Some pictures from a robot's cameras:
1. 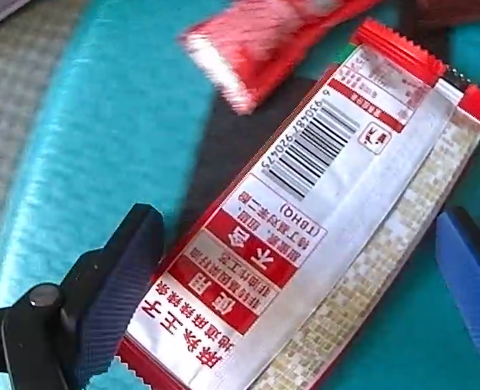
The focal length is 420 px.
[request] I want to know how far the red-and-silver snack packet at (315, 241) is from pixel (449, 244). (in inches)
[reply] About 1.5 inches.
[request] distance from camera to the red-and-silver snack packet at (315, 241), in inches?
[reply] About 4.6 inches.
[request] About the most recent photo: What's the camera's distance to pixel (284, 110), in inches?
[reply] About 5.2 inches.
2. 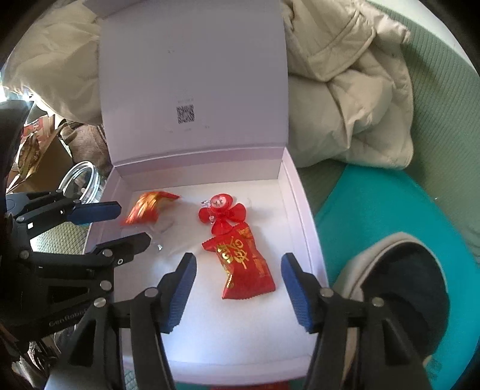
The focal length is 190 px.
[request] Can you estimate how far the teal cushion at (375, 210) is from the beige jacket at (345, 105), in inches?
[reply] About 5.9 inches.
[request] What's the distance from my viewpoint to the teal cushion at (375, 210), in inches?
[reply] About 8.3 inches.
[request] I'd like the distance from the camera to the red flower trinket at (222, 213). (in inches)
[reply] About 7.7 inches.
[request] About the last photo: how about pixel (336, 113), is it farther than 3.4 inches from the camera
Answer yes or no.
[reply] Yes.
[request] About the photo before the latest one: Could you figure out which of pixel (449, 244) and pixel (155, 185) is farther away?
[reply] Pixel (155, 185).
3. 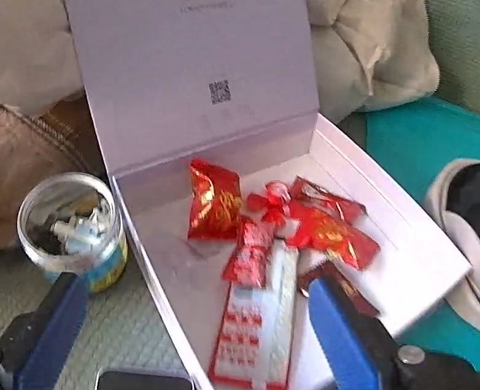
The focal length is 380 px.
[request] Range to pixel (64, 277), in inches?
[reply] About 4.0 inches.
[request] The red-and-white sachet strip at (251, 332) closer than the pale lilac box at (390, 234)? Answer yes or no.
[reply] Yes.
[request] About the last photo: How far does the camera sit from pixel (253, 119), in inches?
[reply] About 13.7 inches.
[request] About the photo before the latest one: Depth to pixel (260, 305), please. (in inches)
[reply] About 6.3 inches.
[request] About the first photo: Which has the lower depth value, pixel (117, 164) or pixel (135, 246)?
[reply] Pixel (135, 246).
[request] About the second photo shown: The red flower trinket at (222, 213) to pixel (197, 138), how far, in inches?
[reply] About 3.4 inches.
